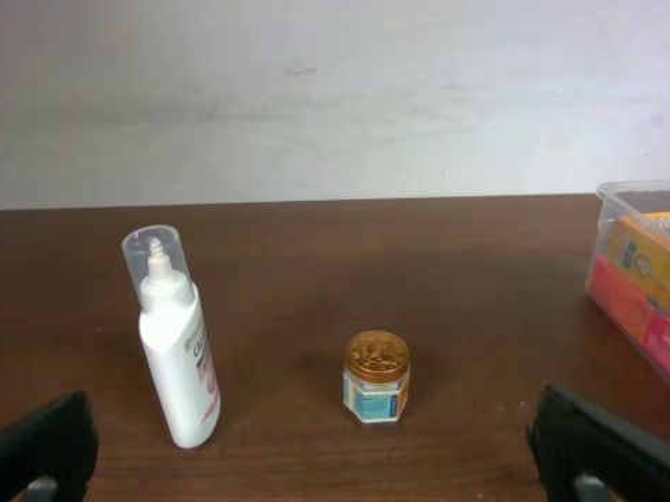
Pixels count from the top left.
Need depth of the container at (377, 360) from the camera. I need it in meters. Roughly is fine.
0.28 meters.
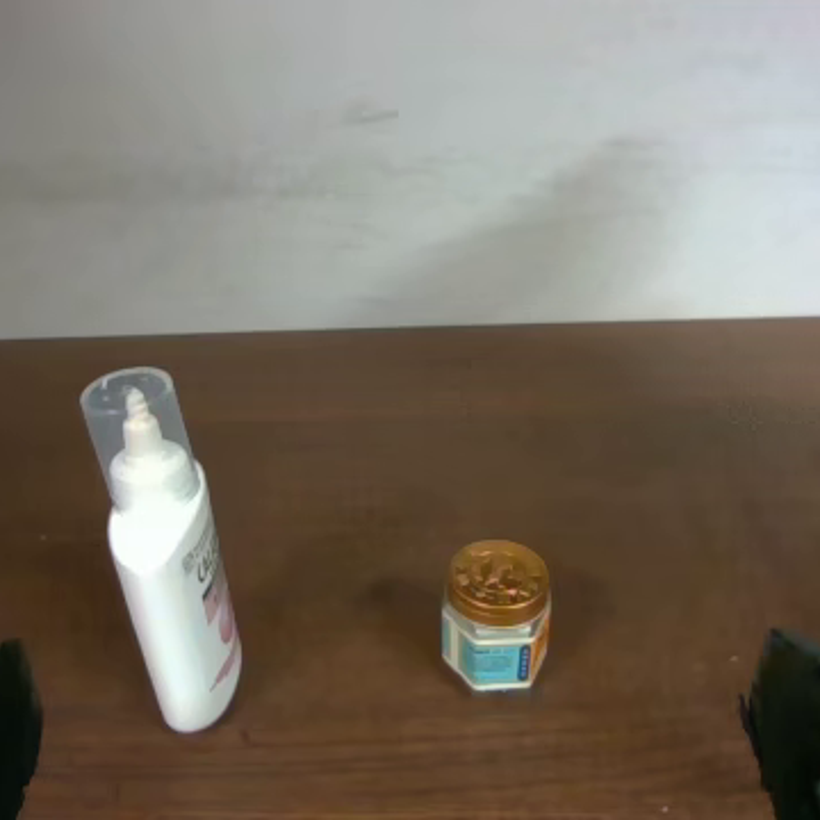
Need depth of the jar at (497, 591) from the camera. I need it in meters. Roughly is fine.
0.28 meters.
